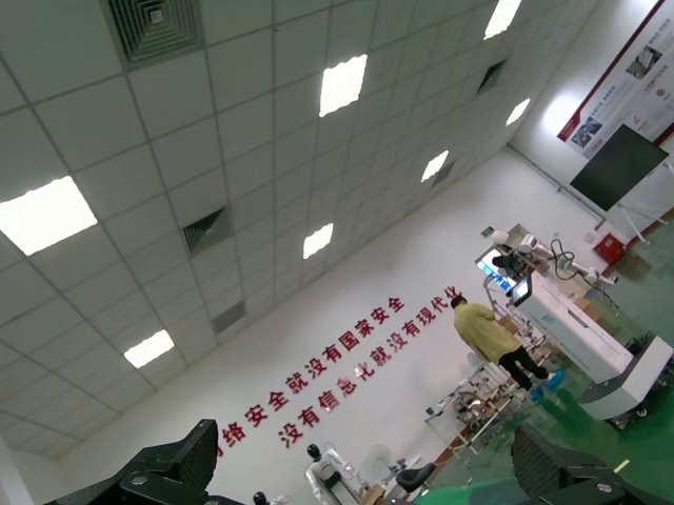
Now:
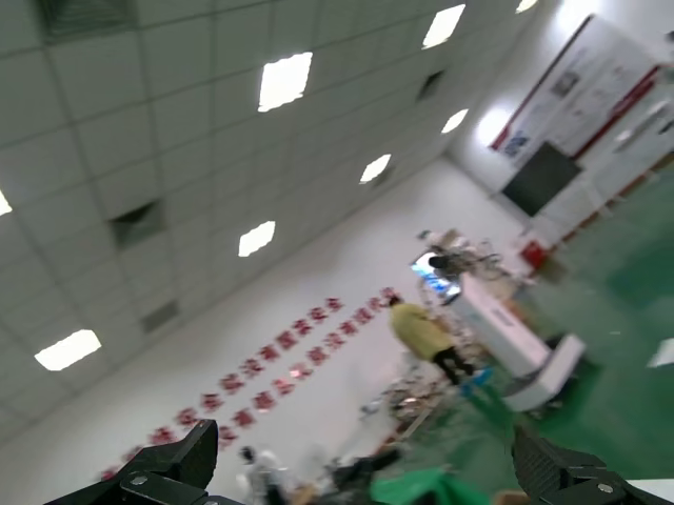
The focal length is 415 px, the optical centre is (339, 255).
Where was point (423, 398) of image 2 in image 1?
[490, 401]
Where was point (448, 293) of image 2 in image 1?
[515, 291]
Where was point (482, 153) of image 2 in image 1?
[550, 143]
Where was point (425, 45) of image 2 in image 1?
[486, 35]
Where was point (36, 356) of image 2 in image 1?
[125, 353]
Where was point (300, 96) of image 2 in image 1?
[357, 98]
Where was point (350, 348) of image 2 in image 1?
[412, 349]
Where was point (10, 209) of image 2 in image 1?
[95, 222]
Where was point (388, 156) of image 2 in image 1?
[446, 152]
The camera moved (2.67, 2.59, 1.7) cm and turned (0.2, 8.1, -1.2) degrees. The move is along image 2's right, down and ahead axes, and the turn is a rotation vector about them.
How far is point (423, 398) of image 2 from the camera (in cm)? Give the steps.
In image 1: (490, 401)
Lens distortion: small
Corrected for the turn = (490, 401) rotated by (-0.2, -8.1, 1.2) degrees = (424, 399)
Disparity in x = 424 − 423 = 1 px, too small to triangulate
Depth ≈ 622.6 cm
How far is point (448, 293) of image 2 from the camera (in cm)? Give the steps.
In image 1: (515, 291)
Lens distortion: small
Corrected for the turn = (515, 291) rotated by (-0.2, -8.1, 1.2) degrees = (449, 294)
Disparity in x = 449 − 448 = 1 px, too small to triangulate
Depth ≈ 362.0 cm
